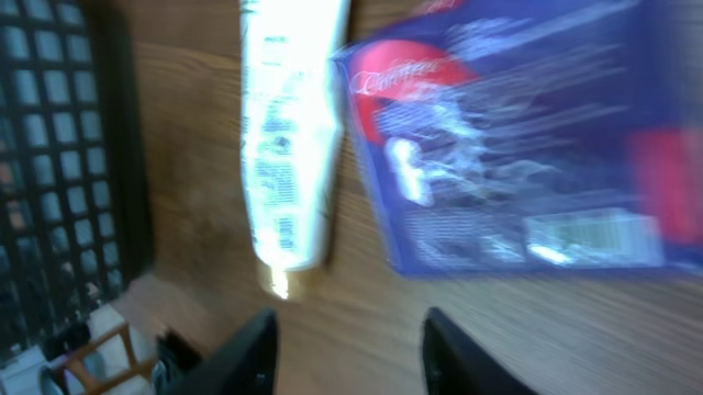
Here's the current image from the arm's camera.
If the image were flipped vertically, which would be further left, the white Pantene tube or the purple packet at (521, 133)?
the white Pantene tube
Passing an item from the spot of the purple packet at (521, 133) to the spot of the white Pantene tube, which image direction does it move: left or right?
left
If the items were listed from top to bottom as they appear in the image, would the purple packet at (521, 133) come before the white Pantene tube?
no
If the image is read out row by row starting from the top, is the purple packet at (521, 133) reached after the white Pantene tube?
yes
